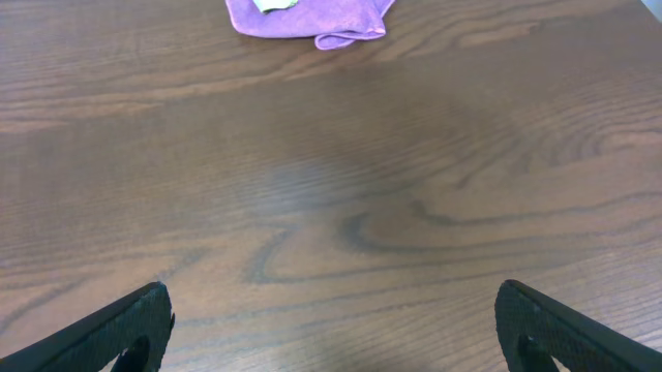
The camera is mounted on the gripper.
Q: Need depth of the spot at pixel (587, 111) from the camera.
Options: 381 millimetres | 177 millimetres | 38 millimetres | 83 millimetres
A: 381 millimetres
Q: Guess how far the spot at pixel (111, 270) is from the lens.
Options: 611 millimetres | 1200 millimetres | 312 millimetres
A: 312 millimetres
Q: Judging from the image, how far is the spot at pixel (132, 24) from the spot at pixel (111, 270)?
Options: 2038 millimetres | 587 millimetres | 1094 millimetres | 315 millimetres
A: 315 millimetres
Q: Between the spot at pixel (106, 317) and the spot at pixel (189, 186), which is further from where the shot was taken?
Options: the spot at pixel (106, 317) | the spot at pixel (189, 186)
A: the spot at pixel (189, 186)
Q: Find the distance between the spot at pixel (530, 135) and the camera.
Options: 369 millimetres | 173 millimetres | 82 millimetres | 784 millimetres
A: 369 millimetres
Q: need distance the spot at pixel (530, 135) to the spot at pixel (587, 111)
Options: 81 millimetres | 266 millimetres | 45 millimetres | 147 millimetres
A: 81 millimetres
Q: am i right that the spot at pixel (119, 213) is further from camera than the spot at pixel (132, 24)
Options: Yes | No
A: No
